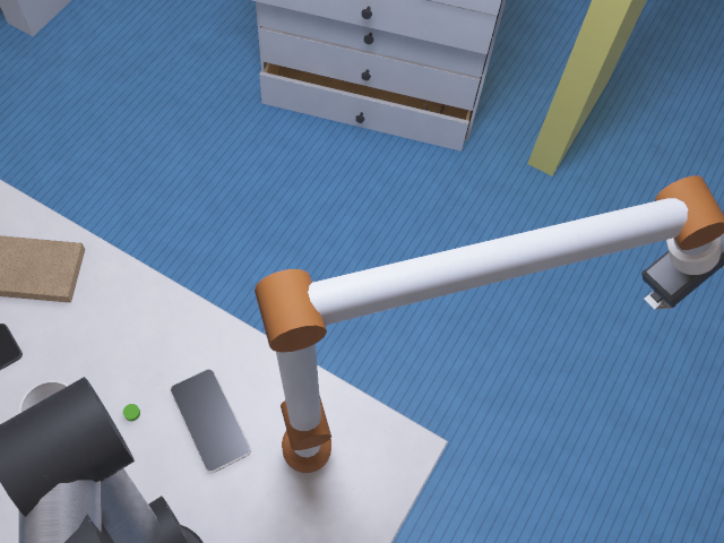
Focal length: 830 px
Need to know the nearer one: pixel (46, 250) or pixel (620, 79).
Answer: Pixel (46, 250).
For this image, determine the depth of the phone @ (209, 421).
Answer: About 126 cm.
Which of the two, pixel (192, 384) or pixel (484, 255), is further from the camera?
Answer: Pixel (192, 384).
Pixel (442, 253) and pixel (195, 542): which of them is farther from the lens?
Answer: Pixel (195, 542).
Between pixel (195, 542) and pixel (46, 250), how far is it?
Answer: About 54 cm.
